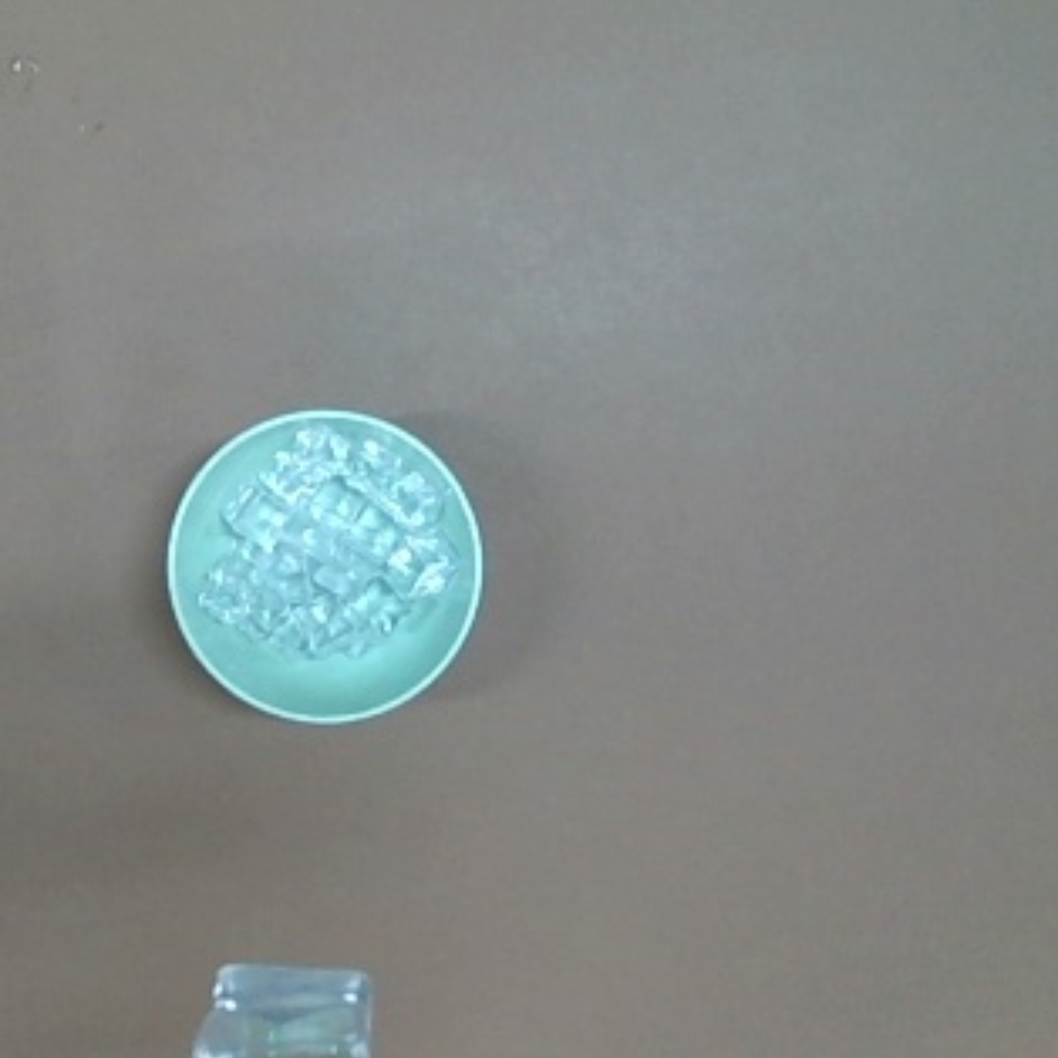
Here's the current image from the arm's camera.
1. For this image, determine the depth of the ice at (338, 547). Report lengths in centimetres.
Close to 57.6 cm.
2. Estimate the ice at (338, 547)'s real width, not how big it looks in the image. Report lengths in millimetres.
Just about 101 mm.
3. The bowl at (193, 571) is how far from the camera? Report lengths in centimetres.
Roughly 56.4 cm.
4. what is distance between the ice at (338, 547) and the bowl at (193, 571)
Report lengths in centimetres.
About 6.4 cm.
